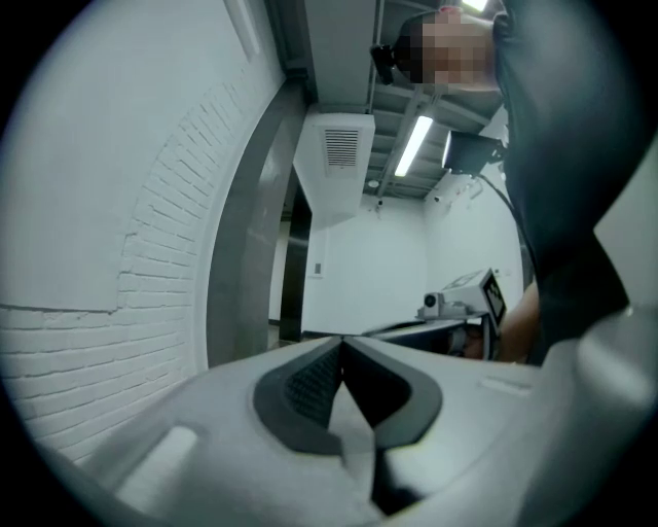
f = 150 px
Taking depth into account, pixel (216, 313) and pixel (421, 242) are 3.72 m apart.
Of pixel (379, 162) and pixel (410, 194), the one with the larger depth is pixel (410, 194).
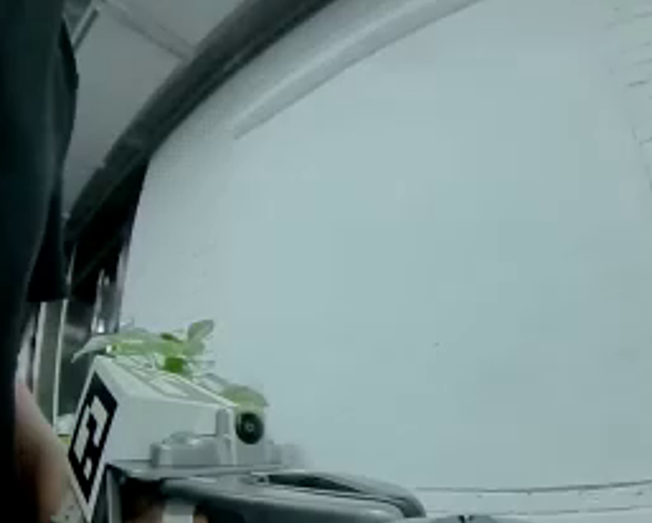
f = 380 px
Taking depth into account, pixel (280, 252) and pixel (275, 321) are 0.26 m apart.
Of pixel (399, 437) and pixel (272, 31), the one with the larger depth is pixel (272, 31).
